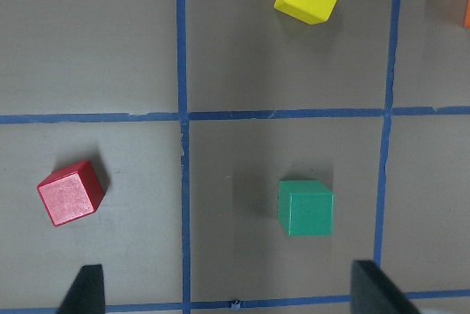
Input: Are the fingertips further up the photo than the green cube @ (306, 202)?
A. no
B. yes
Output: A
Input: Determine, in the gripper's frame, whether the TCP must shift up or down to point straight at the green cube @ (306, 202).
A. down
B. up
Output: A
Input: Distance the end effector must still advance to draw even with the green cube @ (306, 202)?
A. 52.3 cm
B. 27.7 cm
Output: B
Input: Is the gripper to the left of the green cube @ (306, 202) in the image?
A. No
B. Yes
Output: B
